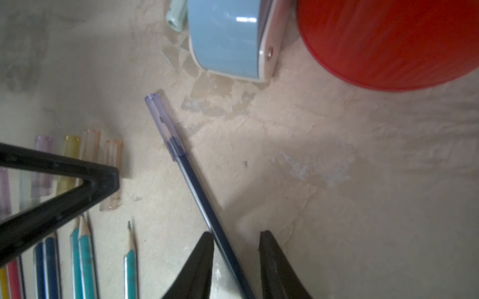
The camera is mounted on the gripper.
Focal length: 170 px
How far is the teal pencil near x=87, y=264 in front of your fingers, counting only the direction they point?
12 millimeters.
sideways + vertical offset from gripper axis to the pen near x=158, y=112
Left: 57 millimeters / up: 55 millimeters.
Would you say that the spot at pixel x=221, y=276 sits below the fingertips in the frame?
Yes.
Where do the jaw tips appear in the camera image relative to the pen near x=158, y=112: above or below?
Below.
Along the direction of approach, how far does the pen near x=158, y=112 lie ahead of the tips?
56 millimeters.
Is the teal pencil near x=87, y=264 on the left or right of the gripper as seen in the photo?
Left.
